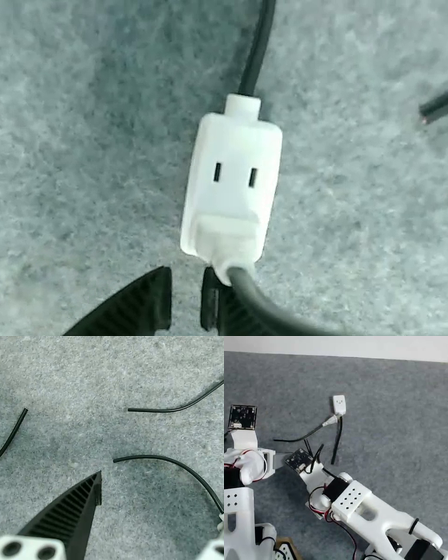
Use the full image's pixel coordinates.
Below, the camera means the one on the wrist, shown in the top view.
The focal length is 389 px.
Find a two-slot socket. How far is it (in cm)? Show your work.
Position in the image: (231, 178)
Opposite edges: (188, 180), (273, 197)
Apparent size = √((273 − 188)² + (197 − 180)²) = 87 px
Actual size ≈ 2.9 cm
Depth = focal length × actual size ÷ apparent size = 389 × 2.9 ÷ 87 = 13.0 cm
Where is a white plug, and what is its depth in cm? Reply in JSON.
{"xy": [226, 242], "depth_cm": 11.5}
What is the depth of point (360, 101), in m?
0.14
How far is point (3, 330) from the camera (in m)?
0.16
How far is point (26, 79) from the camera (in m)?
0.14
